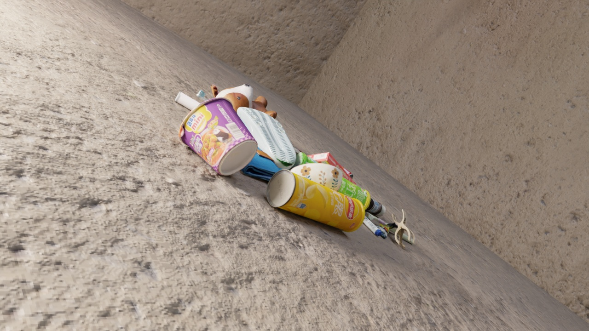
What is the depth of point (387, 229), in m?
1.097
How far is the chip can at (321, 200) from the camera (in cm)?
79.8
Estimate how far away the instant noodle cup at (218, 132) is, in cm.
72.4
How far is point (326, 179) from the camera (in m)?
0.991
